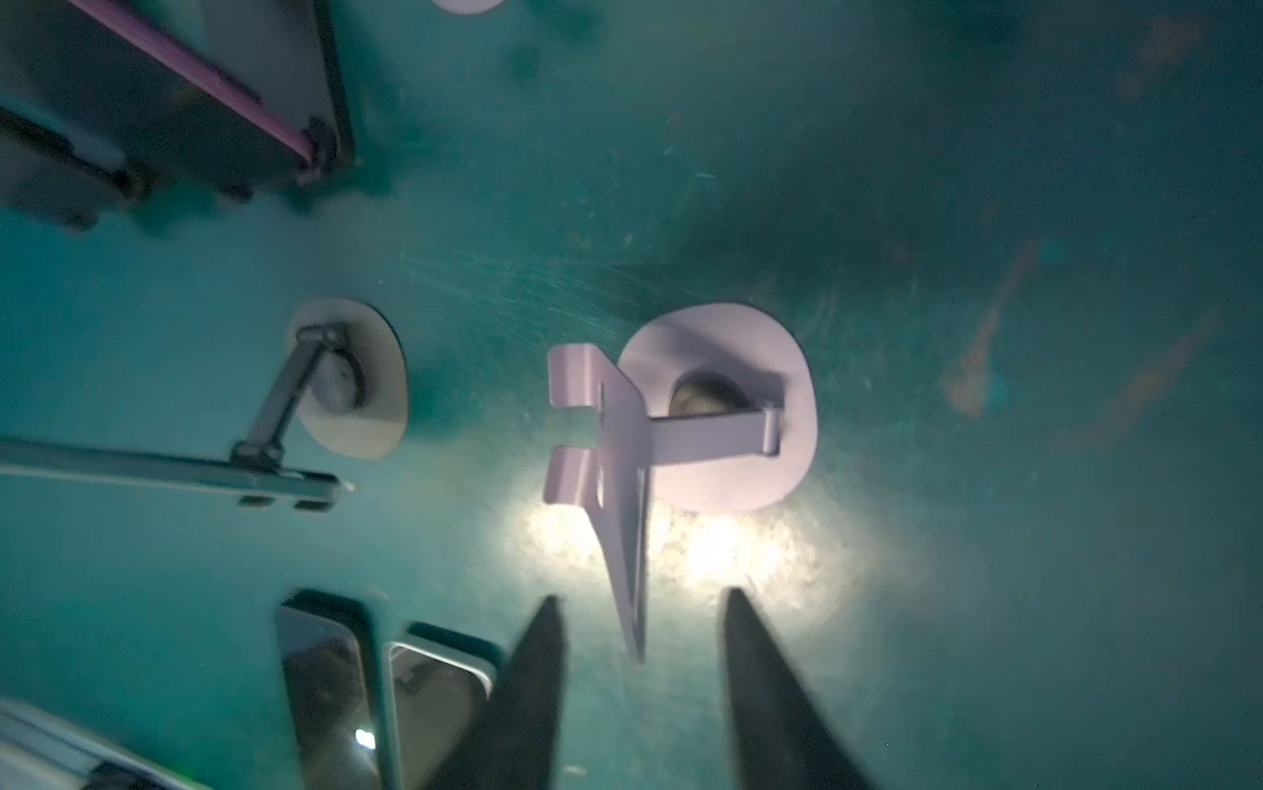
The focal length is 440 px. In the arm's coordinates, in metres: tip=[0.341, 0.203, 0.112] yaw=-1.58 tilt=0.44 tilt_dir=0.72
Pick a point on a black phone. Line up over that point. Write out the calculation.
Black phone: pixel (326, 643)
Going straight down, the gripper lands at: (699, 458)
Gap right in the image ≈ -0.223 m
Gap up in the image ≈ -0.130 m
Image right, in the arm's axes = (cos(yaw), sin(yaw)) = (cos(-1.58), sin(-1.58)) = (-0.009, -1.000)
Image up, in the arm's axes = (-sin(yaw), cos(yaw)) = (1.000, -0.009)
Move = gap right · image right + gap up · image up = -0.223 · (-0.009, -1.000) + (-0.130) · (1.000, -0.009) = (-0.128, 0.224) m
Goal = tip + move = (0.341, 0.203) + (-0.128, 0.224) = (0.213, 0.427) m
Length of the move = √((-0.128)² + 0.224²) = 0.258 m
Already lined up (within 0.02 m)? 0.258 ≥ 0.02, so no
